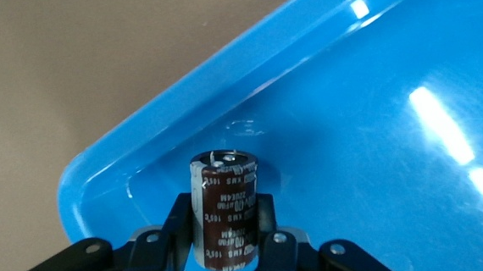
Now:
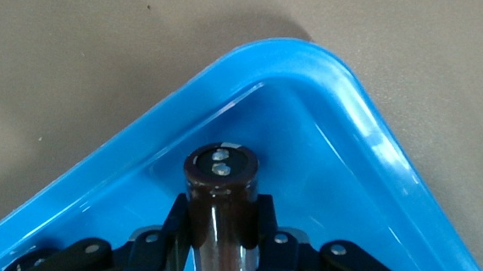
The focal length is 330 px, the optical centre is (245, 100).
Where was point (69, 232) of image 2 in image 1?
[219, 132]
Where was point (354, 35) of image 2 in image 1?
out of view
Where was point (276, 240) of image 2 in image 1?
on the gripper
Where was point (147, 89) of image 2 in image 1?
out of view
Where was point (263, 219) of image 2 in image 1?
on the gripper
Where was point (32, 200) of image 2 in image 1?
[215, 55]
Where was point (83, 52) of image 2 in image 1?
out of view
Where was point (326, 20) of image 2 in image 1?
out of view
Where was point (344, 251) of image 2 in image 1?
on the gripper
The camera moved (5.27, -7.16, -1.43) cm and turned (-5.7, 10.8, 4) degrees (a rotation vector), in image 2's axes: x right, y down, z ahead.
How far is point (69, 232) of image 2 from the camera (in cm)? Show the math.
Same point in image 1: (219, 132)
Lens distortion: small
With the camera's turn undone = (219, 132) rotated by (5.7, -10.8, -4) degrees = (156, 104)
Shift in y = 104 - 232 = -128 px
Pixels from centre = 104 - 100 = 4 px
Depth = (focal length * move down - pixels from centre * move ahead) / shift = (330 * (-7.16) - 4 * (-1.43)) / (-128) = (-2362.8 - (-5.72)) / (-128) = -2357.08 / (-128) = 18.4 cm
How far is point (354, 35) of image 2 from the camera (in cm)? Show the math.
Same point in image 1: out of view, so can't triangulate
Estimated depth ≈ 14.8 cm
